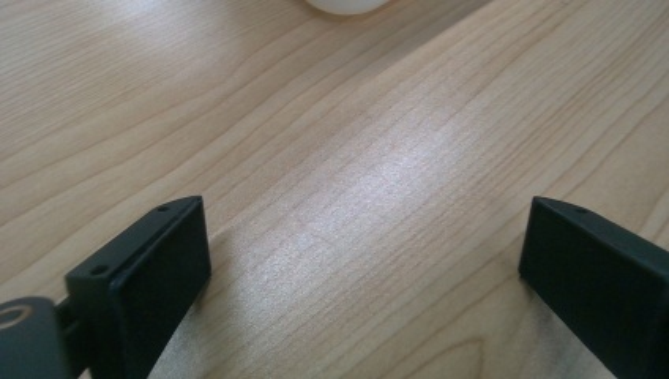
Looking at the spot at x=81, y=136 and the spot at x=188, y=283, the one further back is the spot at x=81, y=136.
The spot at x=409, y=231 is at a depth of 10.6 cm.
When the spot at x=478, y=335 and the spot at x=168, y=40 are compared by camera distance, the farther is the spot at x=168, y=40.
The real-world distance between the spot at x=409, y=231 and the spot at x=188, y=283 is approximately 6.4 cm.
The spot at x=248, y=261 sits 10.3 cm from the camera.
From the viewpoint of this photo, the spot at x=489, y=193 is 11.2 cm away.
